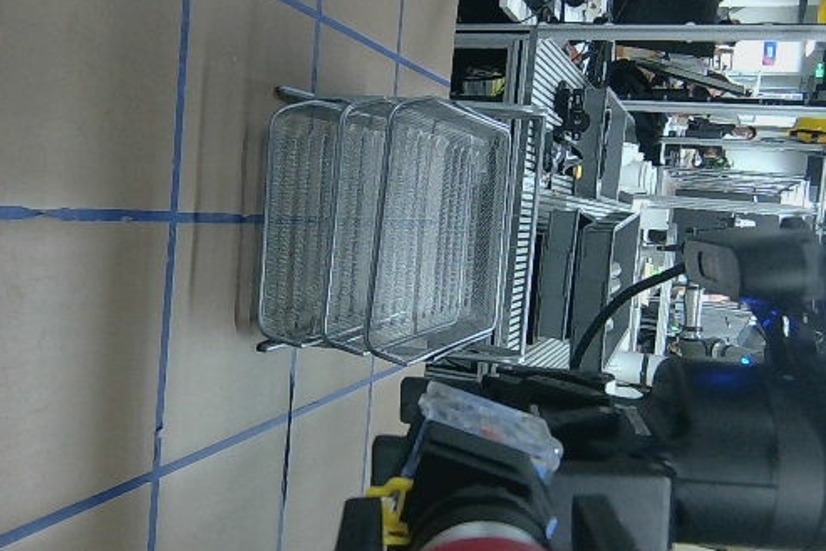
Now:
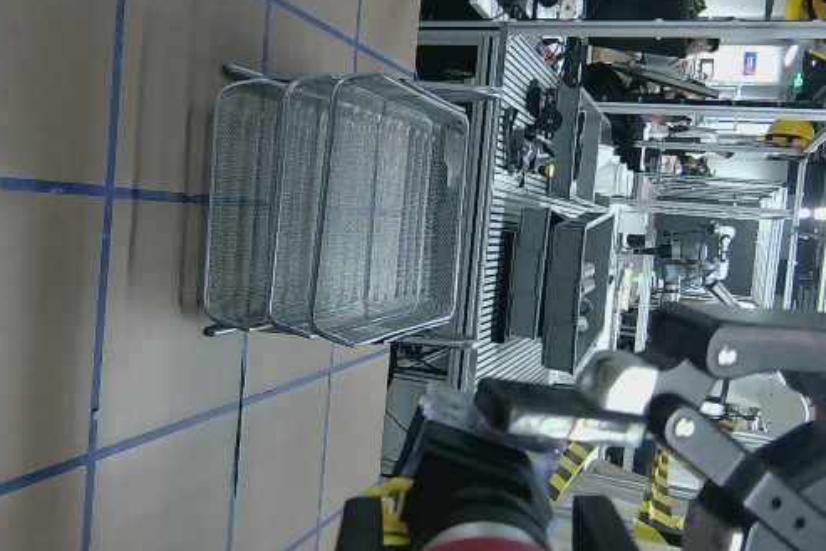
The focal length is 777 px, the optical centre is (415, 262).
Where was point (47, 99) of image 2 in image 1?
[118, 131]
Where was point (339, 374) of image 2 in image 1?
[378, 383]
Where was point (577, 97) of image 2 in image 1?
[603, 97]
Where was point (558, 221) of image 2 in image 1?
[586, 223]
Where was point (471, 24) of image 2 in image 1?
[501, 27]
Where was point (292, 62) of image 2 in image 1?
[338, 80]
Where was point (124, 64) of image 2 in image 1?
[187, 92]
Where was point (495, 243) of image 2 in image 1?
[523, 245]
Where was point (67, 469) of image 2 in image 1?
[134, 487]
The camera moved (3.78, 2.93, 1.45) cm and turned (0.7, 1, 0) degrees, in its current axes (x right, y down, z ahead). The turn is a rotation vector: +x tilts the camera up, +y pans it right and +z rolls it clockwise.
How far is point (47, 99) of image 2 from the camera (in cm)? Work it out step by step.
Same point in image 1: (118, 131)
Lens distortion: small
With the camera's turn undone = (118, 131) rotated by (-0.7, -1, 0) degrees = (103, 140)
Shift in x = 103 − 47 = 56 px
Pixels from centre = 103 − 415 = -312 px
Depth = (focal length × move right − pixels from centre × move ahead) ÷ shift = (777 × 3.78 − (-312) × 1.45) ÷ 56 = (2937.06 − (-452.4)) ÷ 56 = 3389.46 ÷ 56 = 60.5 cm
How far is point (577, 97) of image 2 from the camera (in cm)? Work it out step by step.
Same point in image 1: (603, 97)
Lens distortion: small
With the camera's turn undone = (603, 97) rotated by (-0.7, -1, 0) degrees = (588, 108)
Shift in x = 588 − 577 = 11 px
Pixels from centre = 588 − 415 = 173 px
Depth = (focal length × move right − pixels from centre × move ahead) ÷ shift = (777 × 3.78 − 173 × 1.45) ÷ 11 = (2937.06 − 250.85) ÷ 11 = 2686.21 ÷ 11 = 244.2 cm
